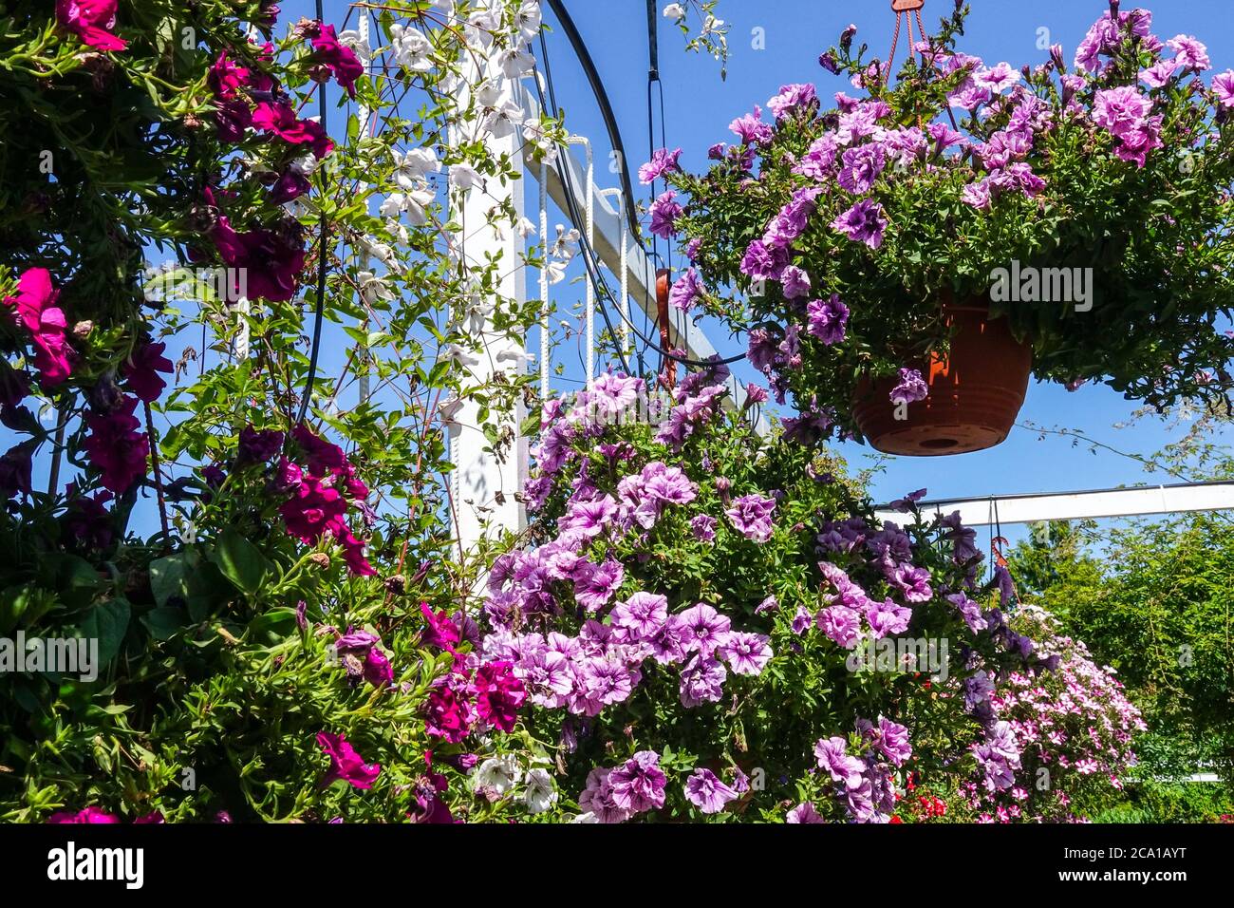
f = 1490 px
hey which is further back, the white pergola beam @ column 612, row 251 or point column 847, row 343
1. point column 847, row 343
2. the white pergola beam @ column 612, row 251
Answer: 2
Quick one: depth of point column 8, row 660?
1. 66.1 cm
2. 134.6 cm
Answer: 2
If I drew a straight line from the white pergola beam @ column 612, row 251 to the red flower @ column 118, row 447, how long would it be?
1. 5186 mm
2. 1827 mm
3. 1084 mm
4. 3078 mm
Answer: 2
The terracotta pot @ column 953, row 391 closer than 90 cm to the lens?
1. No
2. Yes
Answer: 1
